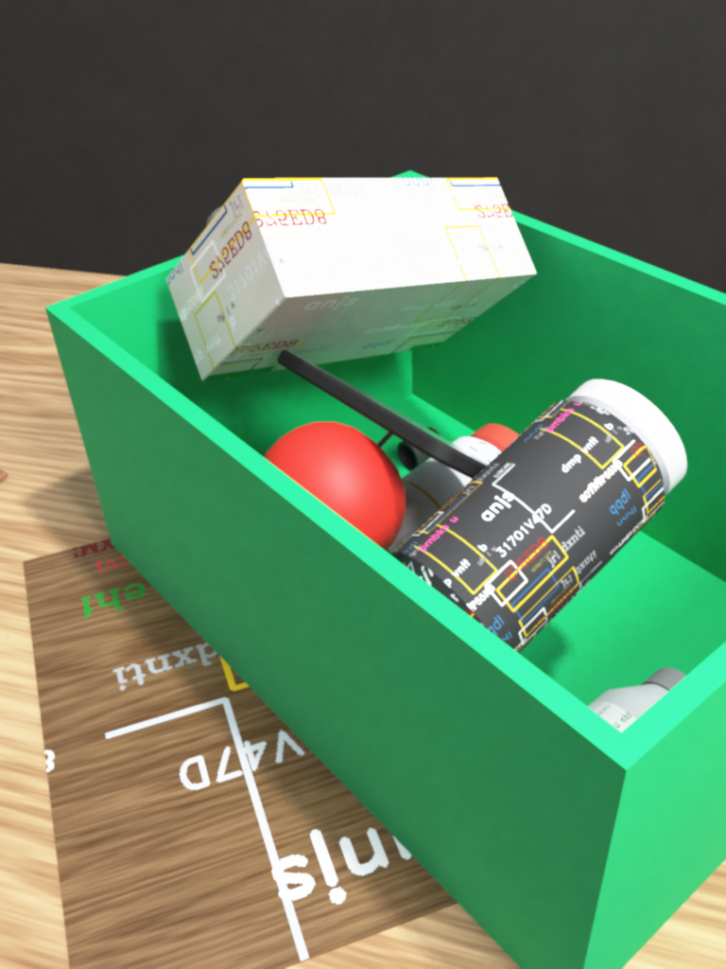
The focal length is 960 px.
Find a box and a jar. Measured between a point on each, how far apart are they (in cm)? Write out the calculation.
Box: pixel (344, 269), depth ≈ 46.4 cm
Jar: pixel (549, 510), depth ≈ 37.7 cm
Offset in the image plane ≈ 14.0 cm
Depth offset = 46.4 - 37.7 = 8.7 cm
Distance = √(offset in the image plane² + depth offset²) = √(14.0² + 8.7²) = 16.5 cm
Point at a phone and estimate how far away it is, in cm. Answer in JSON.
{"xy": [385, 416], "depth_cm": 43.3}
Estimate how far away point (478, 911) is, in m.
0.410
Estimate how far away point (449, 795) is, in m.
0.381
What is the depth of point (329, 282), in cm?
45.6
